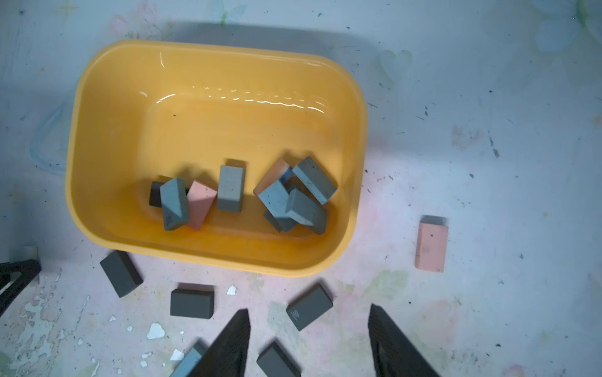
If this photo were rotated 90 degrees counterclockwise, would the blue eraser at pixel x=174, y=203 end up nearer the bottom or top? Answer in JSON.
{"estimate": "bottom"}

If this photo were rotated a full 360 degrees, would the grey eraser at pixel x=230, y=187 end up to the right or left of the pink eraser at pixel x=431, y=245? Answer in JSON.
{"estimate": "left"}

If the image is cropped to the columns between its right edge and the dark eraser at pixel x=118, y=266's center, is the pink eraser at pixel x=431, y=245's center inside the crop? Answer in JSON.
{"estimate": "yes"}

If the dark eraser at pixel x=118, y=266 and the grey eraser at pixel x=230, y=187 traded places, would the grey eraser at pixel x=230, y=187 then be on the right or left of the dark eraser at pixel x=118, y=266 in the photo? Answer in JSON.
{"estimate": "left"}

